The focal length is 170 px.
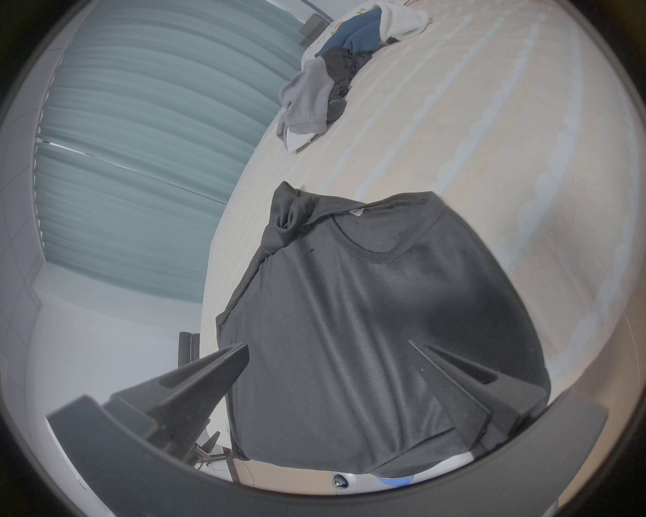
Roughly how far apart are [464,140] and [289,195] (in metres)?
0.228

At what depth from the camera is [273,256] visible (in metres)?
0.312

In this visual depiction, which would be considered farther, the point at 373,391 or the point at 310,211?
the point at 310,211

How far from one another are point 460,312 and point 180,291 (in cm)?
275.6

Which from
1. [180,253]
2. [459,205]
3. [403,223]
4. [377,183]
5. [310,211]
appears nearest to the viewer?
[459,205]

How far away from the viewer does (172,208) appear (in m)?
1.289

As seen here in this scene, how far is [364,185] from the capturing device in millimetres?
193

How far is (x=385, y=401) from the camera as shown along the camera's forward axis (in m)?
0.106

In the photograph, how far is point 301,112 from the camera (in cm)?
27.3

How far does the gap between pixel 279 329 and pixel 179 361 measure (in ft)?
7.860

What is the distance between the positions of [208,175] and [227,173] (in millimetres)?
172

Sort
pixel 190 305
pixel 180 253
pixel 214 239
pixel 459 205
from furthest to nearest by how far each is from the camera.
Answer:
pixel 190 305
pixel 180 253
pixel 214 239
pixel 459 205

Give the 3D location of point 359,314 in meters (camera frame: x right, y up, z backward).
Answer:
(0.033, -0.050, -0.150)

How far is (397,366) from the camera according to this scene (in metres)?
0.111

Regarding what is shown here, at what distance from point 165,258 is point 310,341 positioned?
2247mm

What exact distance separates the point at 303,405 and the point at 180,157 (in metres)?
1.764

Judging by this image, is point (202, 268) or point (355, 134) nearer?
point (355, 134)

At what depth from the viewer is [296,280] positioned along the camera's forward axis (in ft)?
0.752

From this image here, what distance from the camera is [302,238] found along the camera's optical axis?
0.244 metres

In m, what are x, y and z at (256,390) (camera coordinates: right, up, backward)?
(-0.114, -0.230, -0.248)

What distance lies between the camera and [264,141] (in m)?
0.846

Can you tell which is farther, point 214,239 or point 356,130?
point 214,239

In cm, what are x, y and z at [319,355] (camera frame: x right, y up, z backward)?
(-0.3, -10.1, -16.8)
